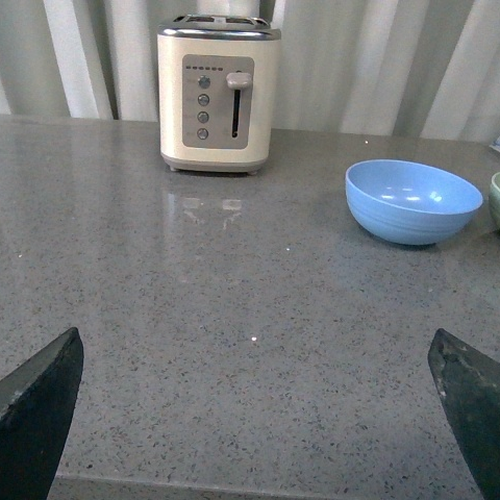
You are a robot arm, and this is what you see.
Query: Which way to the blue bowl located at (x=420, y=190) from the tool tip, left or right?
Result: Right!
Query: How much reach is still needed along the approach axis to get level with the blue bowl located at (x=420, y=190), in mm? Roughly is fine.
Result: About 371 mm, forward only.
